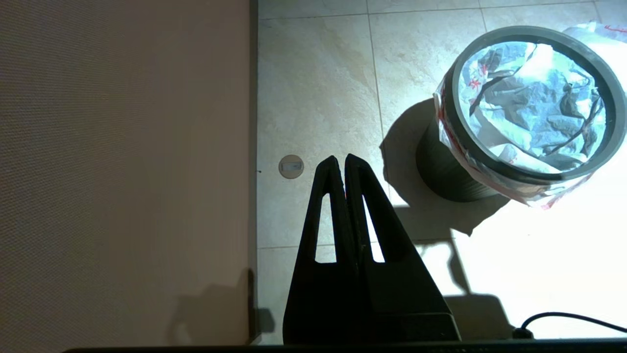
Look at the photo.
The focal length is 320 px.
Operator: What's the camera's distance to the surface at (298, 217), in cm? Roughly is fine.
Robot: 75
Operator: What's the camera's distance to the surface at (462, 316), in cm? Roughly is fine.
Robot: 70
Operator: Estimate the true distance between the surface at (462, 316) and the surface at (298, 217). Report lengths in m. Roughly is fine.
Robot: 0.42
